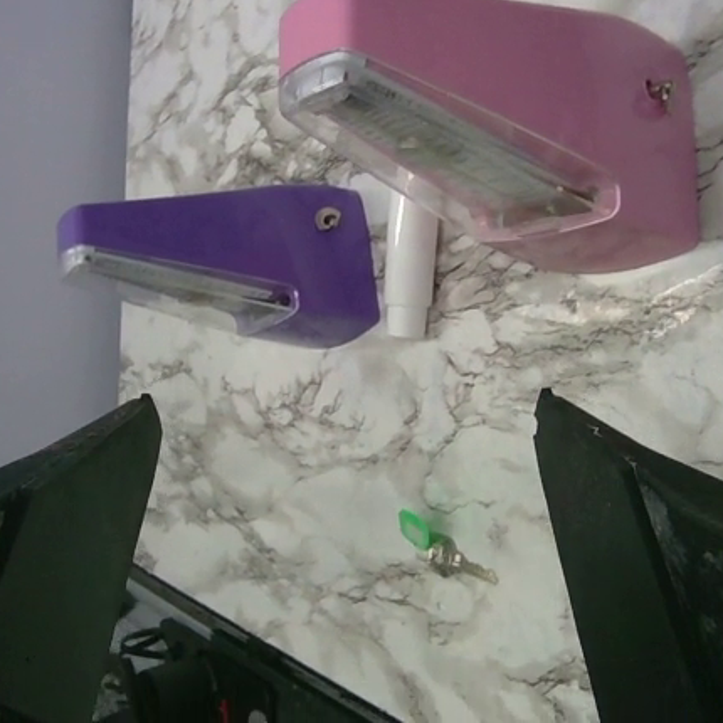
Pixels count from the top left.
Is the gripper going to be short of the key @ (448, 562) even after moving 16 centimetres in the direction it points? -> No.
Project the fingertip-to-pink metronome @ (533, 125) vector onto the approach axis: how long is it, in cm? Roughly is fine. Don't use digits. -> Thirteen centimetres.
In this picture, the key @ (448, 562) is left of the gripper or right? -> Right.
Does the direction the gripper faces take it within 5 centimetres of the pink metronome @ (533, 125)? -> No.
